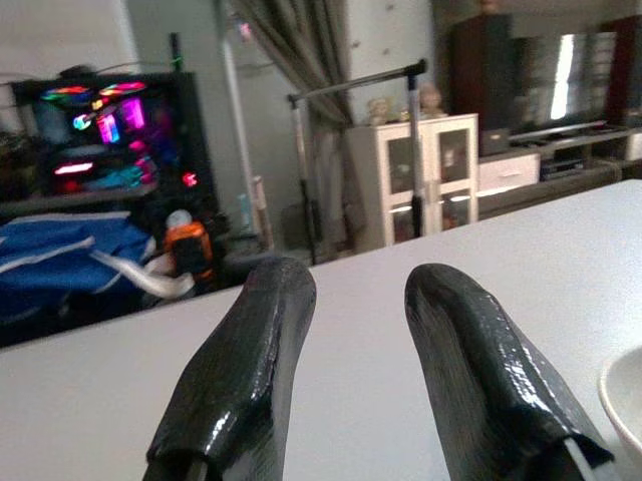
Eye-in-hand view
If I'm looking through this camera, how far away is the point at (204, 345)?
It's about 6.8 centimeters away.
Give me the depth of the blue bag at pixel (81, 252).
About 59.1 centimeters.
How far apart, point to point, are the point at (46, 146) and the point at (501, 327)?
About 112.4 centimeters.
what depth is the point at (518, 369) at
Roughly 6.1 centimeters.
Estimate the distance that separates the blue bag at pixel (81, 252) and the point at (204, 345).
They're about 62.3 centimeters apart.
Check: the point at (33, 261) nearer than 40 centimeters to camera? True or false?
false
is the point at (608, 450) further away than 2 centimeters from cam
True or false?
true
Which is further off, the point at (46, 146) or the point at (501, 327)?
That would be the point at (46, 146).
